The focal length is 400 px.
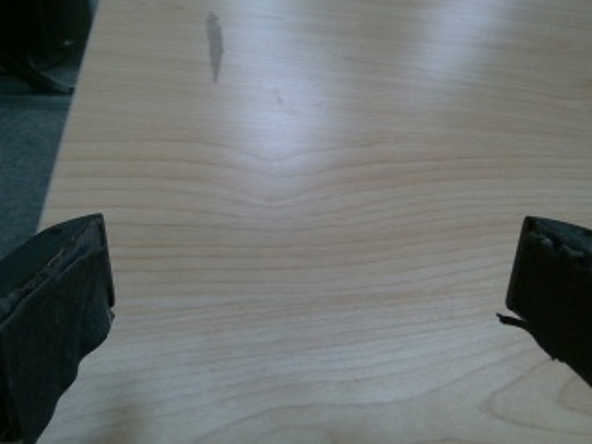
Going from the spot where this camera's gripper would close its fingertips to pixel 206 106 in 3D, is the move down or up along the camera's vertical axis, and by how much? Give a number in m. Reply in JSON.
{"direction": "up", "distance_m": 0.067}

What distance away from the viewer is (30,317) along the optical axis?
0.06 m

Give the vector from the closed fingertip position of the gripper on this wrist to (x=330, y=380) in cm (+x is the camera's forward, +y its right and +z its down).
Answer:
(1.2, 0.9, 4.2)

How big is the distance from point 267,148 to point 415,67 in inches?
6.01

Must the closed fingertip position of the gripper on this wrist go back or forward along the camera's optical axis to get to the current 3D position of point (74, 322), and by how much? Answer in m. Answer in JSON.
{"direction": "back", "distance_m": 0.043}

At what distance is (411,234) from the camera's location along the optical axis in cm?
17.7

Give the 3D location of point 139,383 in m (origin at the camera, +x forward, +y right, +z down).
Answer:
(0.112, -0.045, 0.047)

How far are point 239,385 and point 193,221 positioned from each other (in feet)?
0.21

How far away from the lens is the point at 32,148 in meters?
1.02

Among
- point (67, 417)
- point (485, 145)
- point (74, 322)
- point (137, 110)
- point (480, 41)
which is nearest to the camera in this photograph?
point (74, 322)

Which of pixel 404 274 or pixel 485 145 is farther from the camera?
pixel 485 145

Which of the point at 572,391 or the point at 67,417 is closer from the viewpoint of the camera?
the point at 67,417

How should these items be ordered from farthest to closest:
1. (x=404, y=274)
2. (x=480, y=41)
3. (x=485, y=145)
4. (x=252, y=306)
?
(x=480, y=41), (x=485, y=145), (x=404, y=274), (x=252, y=306)

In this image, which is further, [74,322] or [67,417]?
[67,417]

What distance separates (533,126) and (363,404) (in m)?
0.23

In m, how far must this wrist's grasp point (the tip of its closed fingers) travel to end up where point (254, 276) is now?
0.04

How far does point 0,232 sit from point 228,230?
3.078 feet

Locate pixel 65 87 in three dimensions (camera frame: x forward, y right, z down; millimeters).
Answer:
(1156, -693, -404)

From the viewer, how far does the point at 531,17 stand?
419mm

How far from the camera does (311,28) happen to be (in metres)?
0.29

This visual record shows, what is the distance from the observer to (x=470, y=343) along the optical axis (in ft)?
0.48

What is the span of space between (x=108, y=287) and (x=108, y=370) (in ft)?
0.14

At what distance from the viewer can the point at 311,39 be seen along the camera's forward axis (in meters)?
0.28

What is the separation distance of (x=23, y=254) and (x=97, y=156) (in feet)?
0.36

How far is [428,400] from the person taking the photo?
12.9 centimetres

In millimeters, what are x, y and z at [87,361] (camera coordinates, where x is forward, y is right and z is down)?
(112, -61, 41)

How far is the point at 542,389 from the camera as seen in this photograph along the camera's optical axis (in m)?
0.14
